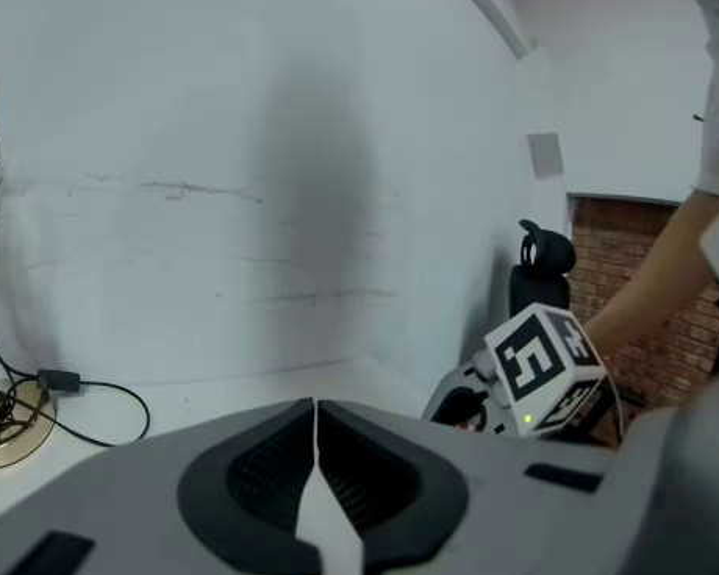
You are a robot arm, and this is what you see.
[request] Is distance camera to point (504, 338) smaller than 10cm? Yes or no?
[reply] No
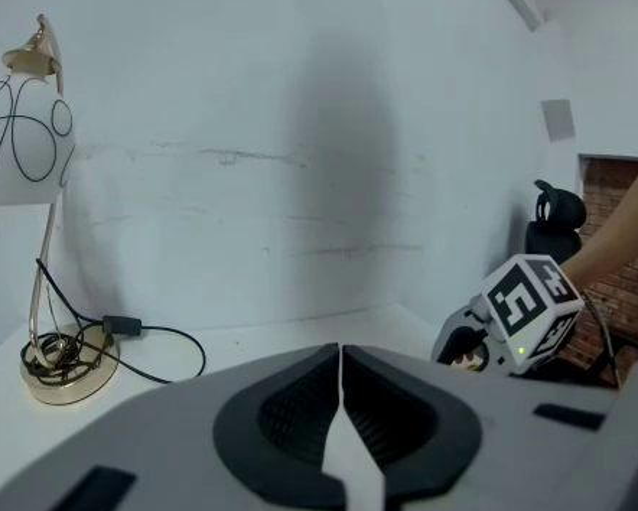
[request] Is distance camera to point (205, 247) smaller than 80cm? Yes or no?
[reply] Yes
